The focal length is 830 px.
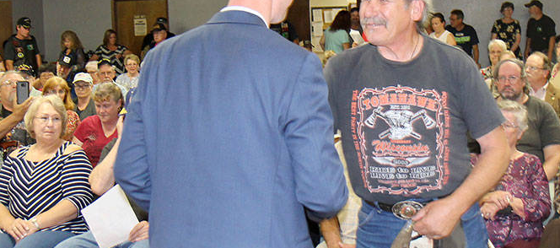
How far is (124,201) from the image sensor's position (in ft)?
11.3

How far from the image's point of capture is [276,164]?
1594 millimetres

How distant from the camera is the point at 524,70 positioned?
4.30 metres

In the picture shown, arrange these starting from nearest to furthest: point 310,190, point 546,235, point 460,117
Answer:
point 310,190, point 460,117, point 546,235

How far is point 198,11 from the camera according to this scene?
45.4 feet

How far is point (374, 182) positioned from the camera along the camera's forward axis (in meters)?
2.22

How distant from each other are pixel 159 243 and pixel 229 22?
0.46 metres

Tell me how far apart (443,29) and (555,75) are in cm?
409

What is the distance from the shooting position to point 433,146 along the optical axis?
2.16 meters

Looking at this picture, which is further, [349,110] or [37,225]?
[37,225]

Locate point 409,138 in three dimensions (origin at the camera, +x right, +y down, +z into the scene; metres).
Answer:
(0.34, 0.04, 2.17)

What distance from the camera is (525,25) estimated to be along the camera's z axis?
40.7 ft

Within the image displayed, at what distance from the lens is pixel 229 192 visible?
1569 millimetres

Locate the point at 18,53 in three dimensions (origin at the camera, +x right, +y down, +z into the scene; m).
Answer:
(-3.67, -0.99, 11.87)

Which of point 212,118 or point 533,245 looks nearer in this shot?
point 212,118

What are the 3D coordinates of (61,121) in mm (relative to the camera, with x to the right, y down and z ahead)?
(-997, -10, 3850)

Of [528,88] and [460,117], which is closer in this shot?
[460,117]

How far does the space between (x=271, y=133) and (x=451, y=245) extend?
0.78m

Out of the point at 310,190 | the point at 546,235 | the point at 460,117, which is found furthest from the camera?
the point at 546,235

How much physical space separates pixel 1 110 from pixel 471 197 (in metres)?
4.81

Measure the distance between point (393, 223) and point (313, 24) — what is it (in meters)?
11.4

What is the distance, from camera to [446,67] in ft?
7.18

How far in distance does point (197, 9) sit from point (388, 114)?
11.9 meters
